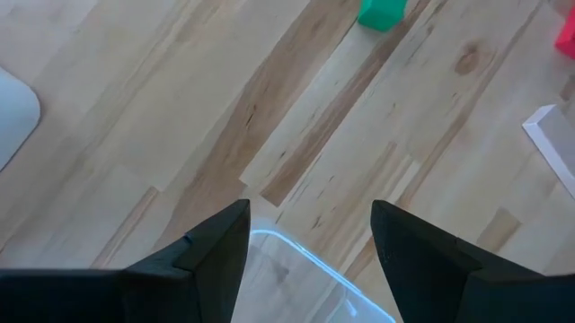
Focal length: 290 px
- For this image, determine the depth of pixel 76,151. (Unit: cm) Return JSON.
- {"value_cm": 23.9}
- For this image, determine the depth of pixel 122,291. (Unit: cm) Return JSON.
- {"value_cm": 3.6}
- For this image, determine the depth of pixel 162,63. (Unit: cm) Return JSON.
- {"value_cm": 24.5}
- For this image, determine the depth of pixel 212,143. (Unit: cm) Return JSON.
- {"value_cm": 25.3}
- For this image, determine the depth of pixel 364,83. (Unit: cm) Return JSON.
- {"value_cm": 26.8}
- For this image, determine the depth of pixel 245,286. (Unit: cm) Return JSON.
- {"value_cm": 26.1}
